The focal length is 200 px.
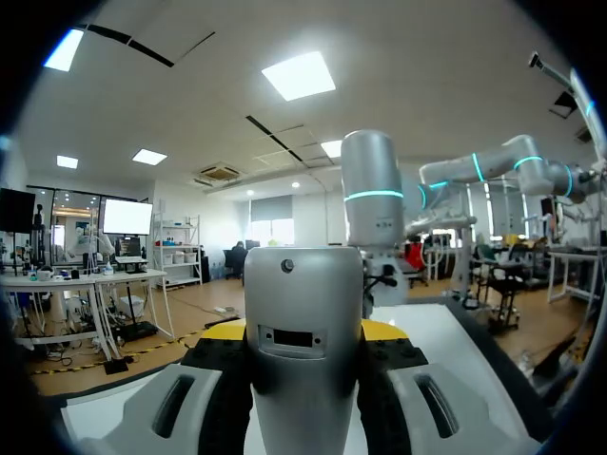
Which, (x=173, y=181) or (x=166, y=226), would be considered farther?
(x=173, y=181)

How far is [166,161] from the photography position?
3.124 metres

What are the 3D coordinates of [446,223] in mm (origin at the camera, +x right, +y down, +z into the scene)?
(1390, -51, 1605)

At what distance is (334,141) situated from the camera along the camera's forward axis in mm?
3029

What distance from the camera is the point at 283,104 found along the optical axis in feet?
6.864

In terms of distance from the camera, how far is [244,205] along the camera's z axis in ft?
19.561

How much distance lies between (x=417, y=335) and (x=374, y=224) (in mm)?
354

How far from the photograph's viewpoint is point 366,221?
0.910 ft

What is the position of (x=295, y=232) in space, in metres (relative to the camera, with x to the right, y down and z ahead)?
(-0.216, 0.128, 5.386)

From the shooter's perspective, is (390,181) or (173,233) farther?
(173,233)

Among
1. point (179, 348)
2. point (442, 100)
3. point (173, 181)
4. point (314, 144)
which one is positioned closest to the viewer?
point (179, 348)

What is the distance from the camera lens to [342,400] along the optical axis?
0.224 ft

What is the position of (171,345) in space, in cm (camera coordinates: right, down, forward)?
(-133.5, 116.2, 143.8)

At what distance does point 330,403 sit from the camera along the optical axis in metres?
0.065

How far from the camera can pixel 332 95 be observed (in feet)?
6.378

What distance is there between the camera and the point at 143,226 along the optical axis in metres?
1.710

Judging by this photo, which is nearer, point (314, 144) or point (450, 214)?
point (450, 214)

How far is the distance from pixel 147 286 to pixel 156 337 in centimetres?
58.7

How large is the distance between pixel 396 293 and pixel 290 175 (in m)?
4.297

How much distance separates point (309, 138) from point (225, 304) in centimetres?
304.2

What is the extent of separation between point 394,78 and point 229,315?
3602 millimetres

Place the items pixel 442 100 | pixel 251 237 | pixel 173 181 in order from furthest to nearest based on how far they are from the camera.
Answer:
1. pixel 251 237
2. pixel 173 181
3. pixel 442 100

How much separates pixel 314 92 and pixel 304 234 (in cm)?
385.1
